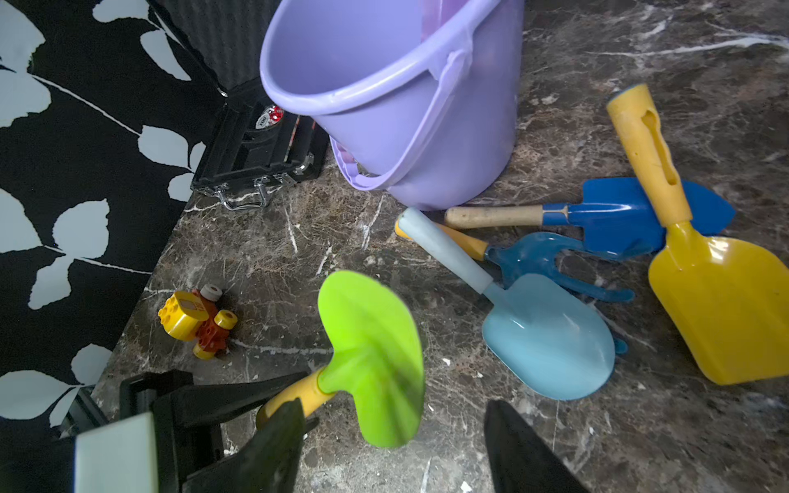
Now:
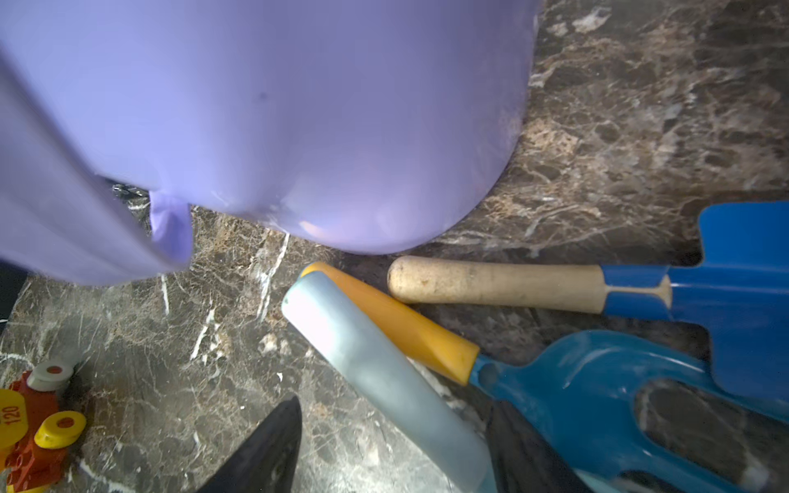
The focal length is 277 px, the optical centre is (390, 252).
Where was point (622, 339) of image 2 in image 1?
[551, 235]
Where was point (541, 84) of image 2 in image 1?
[525, 128]
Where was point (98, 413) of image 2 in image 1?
[246, 313]
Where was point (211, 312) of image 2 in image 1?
[329, 248]
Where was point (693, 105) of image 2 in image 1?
[590, 140]
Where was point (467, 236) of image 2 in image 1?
[484, 199]
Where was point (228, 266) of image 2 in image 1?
[340, 223]
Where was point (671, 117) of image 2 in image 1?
[581, 145]
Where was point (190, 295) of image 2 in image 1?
[312, 241]
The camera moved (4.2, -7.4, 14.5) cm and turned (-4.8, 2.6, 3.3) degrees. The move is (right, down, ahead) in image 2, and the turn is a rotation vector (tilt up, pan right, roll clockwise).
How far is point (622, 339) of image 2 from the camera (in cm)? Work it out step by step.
In image 1: (551, 235)
Lens distortion: small
Without the rotation = (551, 235) rotated by (4.8, -2.6, -3.3) degrees = (534, 203)
Shift in y = 203 − 339 = -136 px
Pixels from centre = 203 − 252 = -49 px
Depth = (focal length × move down − pixels from centre × move ahead) ÷ shift = (277 × (-7.4) − (-49) × 14.5) ÷ (-136) = (-2049.8 − (-710.5)) ÷ (-136) = -1339.3 ÷ (-136) = 9.8 cm
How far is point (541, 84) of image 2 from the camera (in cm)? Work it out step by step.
In image 1: (525, 128)
Lens distortion: small, but non-square pixels can throw off triangulation
Depth by eye ≈ 15.0 cm
